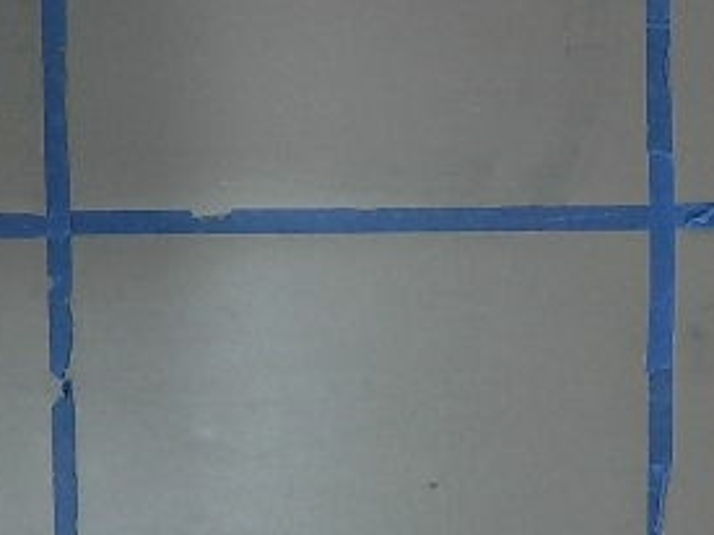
Give me the range from the camera to the spot at pixel <473, 84>.
Options: 28.8 inches | 12.3 inches | 18.8 inches | 44.1 inches
Answer:
18.8 inches
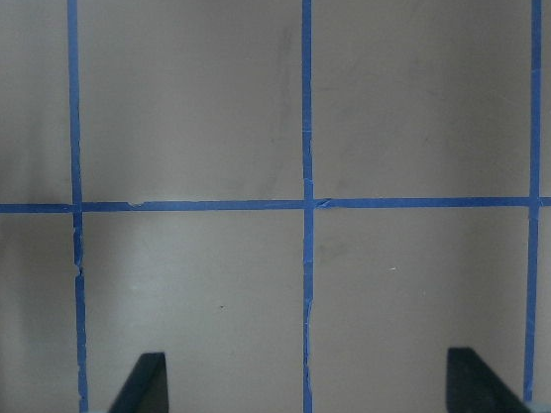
Give me the range from the camera to the spot at pixel <468, 39>.
Options: 86.2 inches | 18.6 inches | 40.0 inches | 185.6 inches
Answer:
18.6 inches
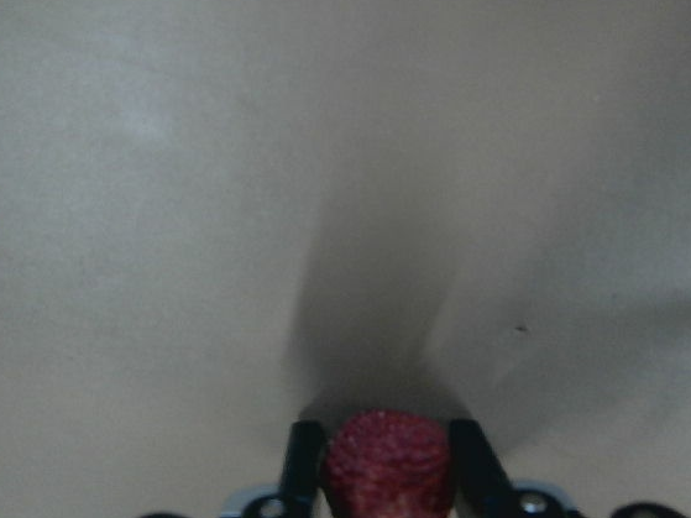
Give me the range from the camera to the spot at pixel <538, 474>.
Options: 6.3 inches | 12.1 inches | 3.3 inches
Answer:
6.3 inches
